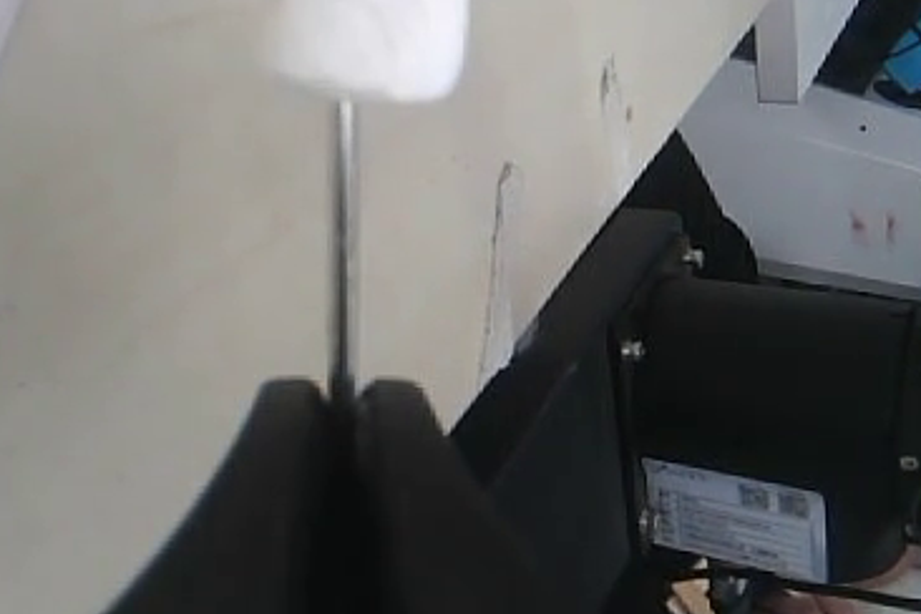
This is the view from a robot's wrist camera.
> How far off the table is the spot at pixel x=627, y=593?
0.7 in
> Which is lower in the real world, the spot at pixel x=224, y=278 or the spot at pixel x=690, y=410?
The spot at pixel x=224, y=278
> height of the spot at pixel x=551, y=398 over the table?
0.6 in
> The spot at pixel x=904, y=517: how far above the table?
4.3 in
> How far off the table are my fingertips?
3.9 in
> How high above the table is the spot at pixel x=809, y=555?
3.1 in
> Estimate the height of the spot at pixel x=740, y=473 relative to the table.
2.4 in
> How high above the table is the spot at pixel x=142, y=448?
0.0 in
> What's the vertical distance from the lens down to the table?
6.3 in
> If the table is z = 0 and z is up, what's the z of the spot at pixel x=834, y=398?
3.5 in
